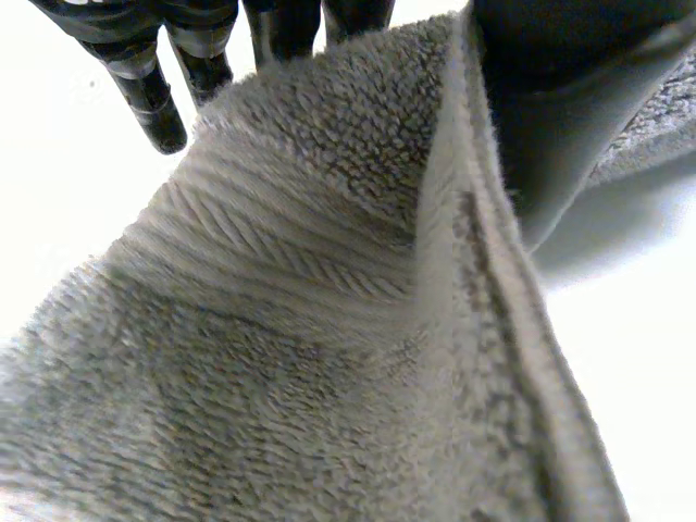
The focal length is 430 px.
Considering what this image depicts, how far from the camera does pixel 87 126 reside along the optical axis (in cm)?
57.6

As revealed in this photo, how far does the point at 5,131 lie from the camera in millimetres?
542

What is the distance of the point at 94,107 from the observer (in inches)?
22.44

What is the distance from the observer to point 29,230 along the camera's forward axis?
16.77 inches

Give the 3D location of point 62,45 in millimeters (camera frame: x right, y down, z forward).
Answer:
(-358, -275, 529)

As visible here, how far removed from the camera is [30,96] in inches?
21.15

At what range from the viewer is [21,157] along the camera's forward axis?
559mm

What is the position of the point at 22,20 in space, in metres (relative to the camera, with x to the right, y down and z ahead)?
(-0.389, -0.291, 0.505)

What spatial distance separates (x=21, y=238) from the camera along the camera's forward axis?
409mm

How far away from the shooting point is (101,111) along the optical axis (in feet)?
1.887

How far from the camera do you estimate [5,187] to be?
56.6 centimetres

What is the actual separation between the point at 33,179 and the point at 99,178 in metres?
0.118

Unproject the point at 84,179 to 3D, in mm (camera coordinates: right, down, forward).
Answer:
(-347, -111, 555)
